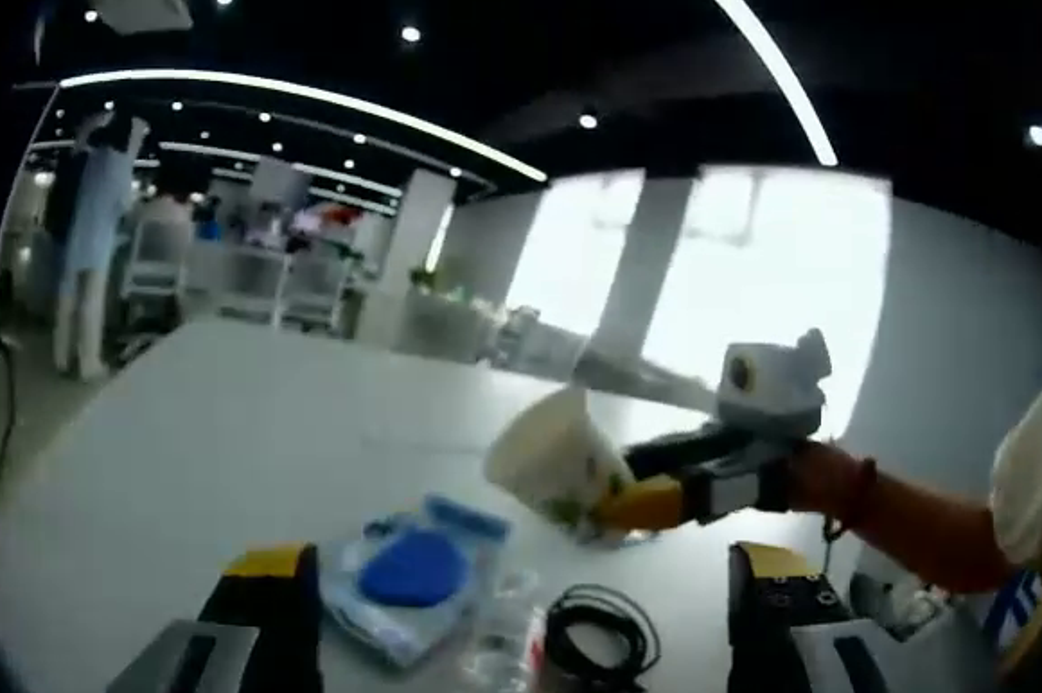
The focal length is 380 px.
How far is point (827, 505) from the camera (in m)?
0.209
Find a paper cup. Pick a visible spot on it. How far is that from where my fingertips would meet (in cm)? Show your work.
Where the fingertips would meet: pixel (511, 534), depth: about 12.4 cm
Paper cup: pixel (550, 458), depth: about 18.5 cm
Forward = object depth - fingertip depth = 18.5 - 12.4 = 6.1 cm
Right of the fingertips: about 1.8 cm
Down from the fingertips: about -1.5 cm
Straight-line distance = sqrt(forward^2 + right^2 + down^2) = sqrt(6.1^2 + 1.8^2 + (-1.5)^2) = 6.5 cm
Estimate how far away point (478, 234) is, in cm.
555.5
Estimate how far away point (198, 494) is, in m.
0.262
